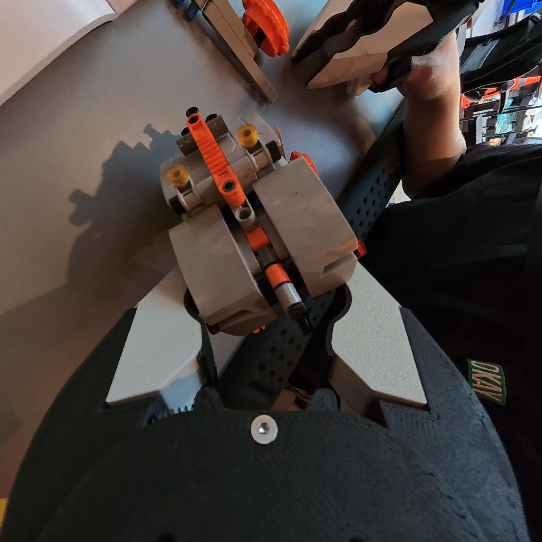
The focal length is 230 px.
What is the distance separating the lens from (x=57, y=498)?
44mm

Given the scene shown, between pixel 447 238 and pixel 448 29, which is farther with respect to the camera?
pixel 447 238

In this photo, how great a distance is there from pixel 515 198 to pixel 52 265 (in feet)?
1.427

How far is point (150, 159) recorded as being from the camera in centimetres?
14.7

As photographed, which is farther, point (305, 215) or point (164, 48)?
point (164, 48)

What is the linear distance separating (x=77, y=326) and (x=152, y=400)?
118 mm

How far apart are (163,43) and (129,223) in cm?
11.0

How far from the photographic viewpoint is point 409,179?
401 millimetres

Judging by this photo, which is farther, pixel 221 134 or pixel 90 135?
pixel 90 135

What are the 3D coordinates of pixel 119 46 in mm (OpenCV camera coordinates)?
(-83, -123, 124)

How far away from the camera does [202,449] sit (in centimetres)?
4.7

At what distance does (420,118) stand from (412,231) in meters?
0.149

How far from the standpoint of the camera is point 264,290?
0.303 ft

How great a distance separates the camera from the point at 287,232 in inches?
3.37

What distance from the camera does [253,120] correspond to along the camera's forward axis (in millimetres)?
106

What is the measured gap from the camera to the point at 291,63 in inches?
8.11

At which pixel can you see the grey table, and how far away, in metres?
[88,146], 0.125 metres

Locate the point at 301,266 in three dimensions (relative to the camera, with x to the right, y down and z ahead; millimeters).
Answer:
(11, -2, 83)
